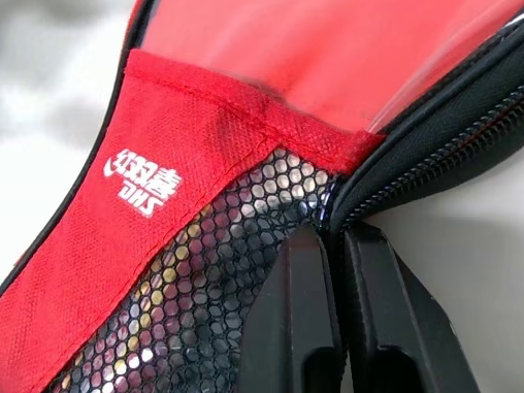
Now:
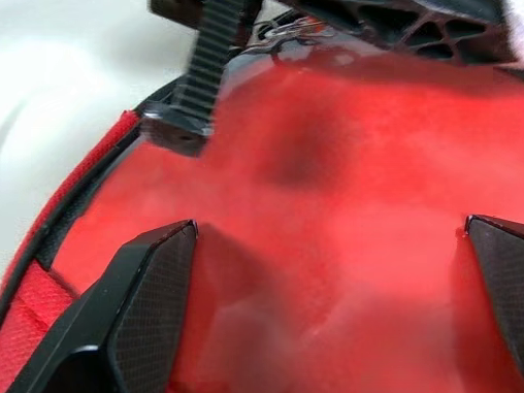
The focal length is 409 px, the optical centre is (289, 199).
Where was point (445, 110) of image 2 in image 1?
out of view
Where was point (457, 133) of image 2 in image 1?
out of view
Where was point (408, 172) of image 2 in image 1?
out of view
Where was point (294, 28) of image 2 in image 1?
out of view
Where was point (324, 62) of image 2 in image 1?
out of view
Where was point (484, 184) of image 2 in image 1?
out of view
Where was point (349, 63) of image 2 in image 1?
out of view
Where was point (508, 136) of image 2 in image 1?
out of view
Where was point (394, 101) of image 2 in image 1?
out of view
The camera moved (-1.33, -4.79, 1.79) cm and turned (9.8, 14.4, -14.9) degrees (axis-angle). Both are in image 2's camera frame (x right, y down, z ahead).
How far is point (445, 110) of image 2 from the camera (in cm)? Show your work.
In image 1: out of view, so can't triangulate
Depth by eye ~ 12.1 cm
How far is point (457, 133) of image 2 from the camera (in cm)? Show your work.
In image 1: out of view, so can't triangulate
Depth by eye ~ 11.9 cm
